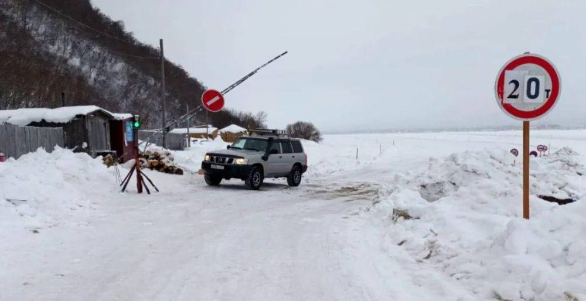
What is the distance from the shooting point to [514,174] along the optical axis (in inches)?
405

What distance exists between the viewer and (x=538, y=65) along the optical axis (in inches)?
231

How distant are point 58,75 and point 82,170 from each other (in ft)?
165

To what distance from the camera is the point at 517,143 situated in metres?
69.3

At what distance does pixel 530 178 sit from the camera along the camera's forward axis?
9875 mm

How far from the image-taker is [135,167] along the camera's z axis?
15516 millimetres

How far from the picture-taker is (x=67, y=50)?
71.2m

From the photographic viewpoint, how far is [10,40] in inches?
2304

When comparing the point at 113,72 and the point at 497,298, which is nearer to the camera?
the point at 497,298

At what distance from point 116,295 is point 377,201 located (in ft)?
24.3

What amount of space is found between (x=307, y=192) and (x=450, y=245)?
9.67 m

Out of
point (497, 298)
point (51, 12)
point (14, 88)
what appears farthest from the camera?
point (51, 12)

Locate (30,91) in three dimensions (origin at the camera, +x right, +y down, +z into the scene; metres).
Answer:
(-25.91, -5.88, 47.50)

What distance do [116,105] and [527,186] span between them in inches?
2793

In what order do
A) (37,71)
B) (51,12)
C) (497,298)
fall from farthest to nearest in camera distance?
1. (51,12)
2. (37,71)
3. (497,298)

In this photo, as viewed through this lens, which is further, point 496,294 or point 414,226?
point 414,226

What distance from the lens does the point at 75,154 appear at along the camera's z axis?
51.4 ft

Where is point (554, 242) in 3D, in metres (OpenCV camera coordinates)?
(2.67, 0.94, 4.91)

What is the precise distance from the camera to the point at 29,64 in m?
54.7

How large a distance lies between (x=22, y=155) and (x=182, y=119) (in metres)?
6.92

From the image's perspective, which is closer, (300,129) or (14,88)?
(14,88)

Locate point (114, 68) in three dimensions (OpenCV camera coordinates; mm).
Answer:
(-28422, -13021, 76562)

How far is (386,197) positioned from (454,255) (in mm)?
5046
